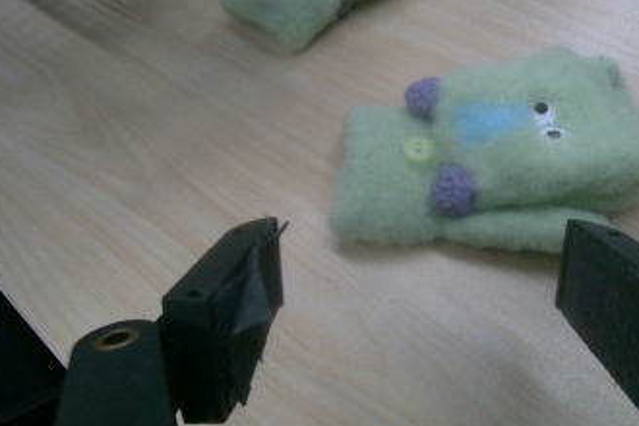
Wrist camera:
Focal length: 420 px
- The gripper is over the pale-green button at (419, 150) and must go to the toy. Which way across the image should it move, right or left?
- Right.
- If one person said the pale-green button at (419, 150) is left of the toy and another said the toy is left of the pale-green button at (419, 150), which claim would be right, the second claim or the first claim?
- The first claim.
